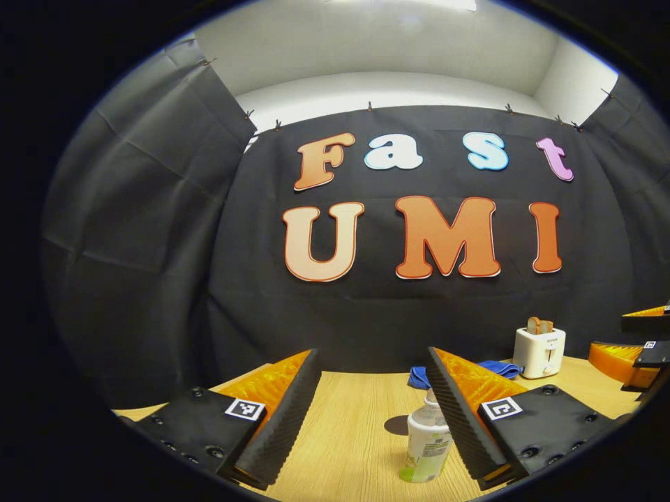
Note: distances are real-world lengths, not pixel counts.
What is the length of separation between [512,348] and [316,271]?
79.4cm

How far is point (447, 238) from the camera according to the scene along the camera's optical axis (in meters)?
0.667

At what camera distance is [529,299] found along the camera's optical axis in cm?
54.0

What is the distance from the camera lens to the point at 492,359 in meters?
0.559

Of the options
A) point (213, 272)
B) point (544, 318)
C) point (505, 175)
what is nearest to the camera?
point (544, 318)

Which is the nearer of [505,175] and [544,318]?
[544,318]

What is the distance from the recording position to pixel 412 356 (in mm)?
641

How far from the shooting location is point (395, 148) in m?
0.881

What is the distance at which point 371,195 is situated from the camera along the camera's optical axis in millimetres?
811

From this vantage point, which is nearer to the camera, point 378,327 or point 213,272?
point 378,327

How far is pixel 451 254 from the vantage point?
2.137 ft

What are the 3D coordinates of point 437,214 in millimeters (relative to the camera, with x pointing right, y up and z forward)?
(348, 147, 700)

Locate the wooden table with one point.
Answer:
[351, 446]

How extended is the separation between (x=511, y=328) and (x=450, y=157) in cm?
80.7

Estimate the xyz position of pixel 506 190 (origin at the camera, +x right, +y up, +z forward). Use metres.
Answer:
(0.648, 0.276, 0.645)

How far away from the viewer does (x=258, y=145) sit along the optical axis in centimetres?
113.7

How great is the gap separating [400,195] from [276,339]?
0.769 m

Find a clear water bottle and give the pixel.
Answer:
(426,443)

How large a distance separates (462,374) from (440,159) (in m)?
0.935
